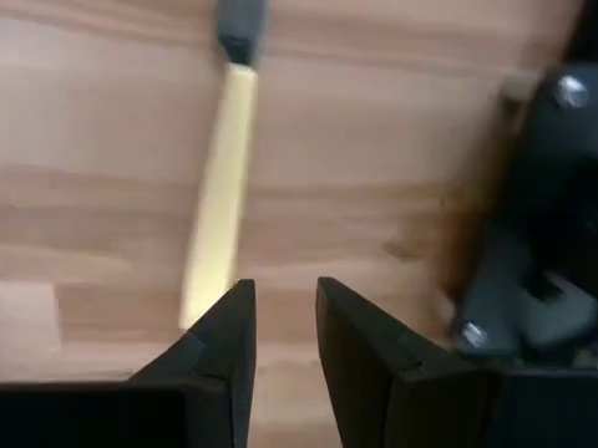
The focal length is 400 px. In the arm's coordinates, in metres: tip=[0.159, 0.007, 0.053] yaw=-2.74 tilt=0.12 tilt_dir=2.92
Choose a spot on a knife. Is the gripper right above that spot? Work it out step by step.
Knife: pixel (208, 274)
Spot straight below the gripper: (252, 201)
Gap right in the picture ≈ -0.020 m
Gap up in the picture ≈ -0.031 m
Picture right, in the arm's axes = (cos(yaw), sin(yaw)) = (cos(-2.74), sin(-2.74)) = (-0.920, -0.391)
Picture up, in the arm's axes = (-sin(yaw), cos(yaw)) = (0.391, -0.920)
Move = gap right · picture right + gap up · picture up = -0.020 · (-0.920, -0.391) + (-0.031) · (0.391, -0.920) = (0.006, 0.036) m
Target = tip + move = (0.159, 0.007) + (0.006, 0.036) = (0.165, 0.043) m
Distance to move = √(0.006² + 0.036²) = 0.036 m
Lined up (within 0.02 m)? 0.036 ≥ 0.02, so no
